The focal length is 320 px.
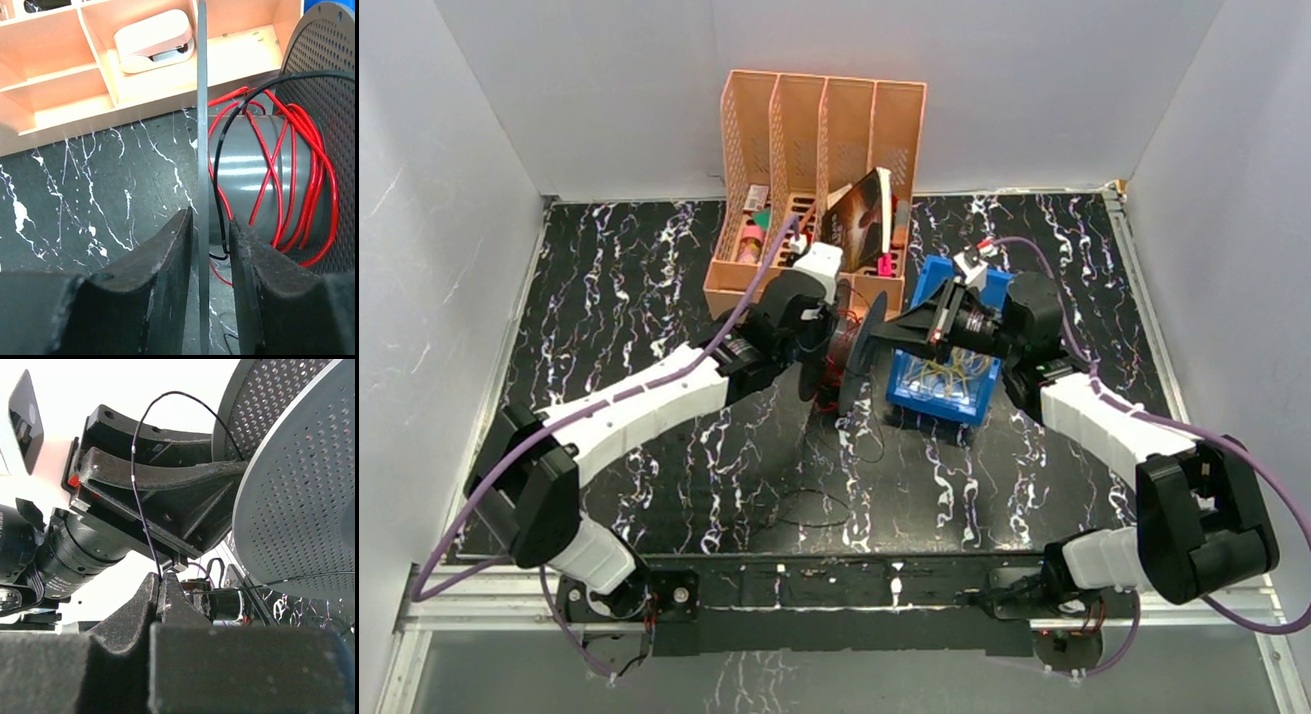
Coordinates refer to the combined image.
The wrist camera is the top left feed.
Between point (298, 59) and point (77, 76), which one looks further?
point (77, 76)

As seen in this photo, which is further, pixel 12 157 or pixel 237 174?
pixel 12 157

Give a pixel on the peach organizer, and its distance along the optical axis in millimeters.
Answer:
[53,89], 271 millimeters

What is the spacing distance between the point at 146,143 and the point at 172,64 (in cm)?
7.5

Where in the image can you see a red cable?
(290, 186)

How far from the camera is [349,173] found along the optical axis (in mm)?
133

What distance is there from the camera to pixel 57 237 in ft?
1.003

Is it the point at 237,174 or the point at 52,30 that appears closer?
the point at 237,174

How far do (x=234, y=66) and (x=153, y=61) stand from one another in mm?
80

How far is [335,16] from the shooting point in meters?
0.138

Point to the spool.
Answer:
(342,148)

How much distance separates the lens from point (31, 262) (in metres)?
0.306

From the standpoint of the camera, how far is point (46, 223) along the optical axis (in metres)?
0.308

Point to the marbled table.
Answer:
(17, 215)

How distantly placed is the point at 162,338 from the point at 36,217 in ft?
0.872

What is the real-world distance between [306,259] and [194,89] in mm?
166

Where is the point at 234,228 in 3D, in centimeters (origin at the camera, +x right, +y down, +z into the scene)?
(2.2, 1.9, 12.0)

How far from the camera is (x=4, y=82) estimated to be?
0.265 meters

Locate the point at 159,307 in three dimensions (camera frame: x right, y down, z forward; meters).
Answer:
(-0.004, 0.028, 0.070)

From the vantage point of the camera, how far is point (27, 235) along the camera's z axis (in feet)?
1.012

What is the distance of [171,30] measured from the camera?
0.250 metres
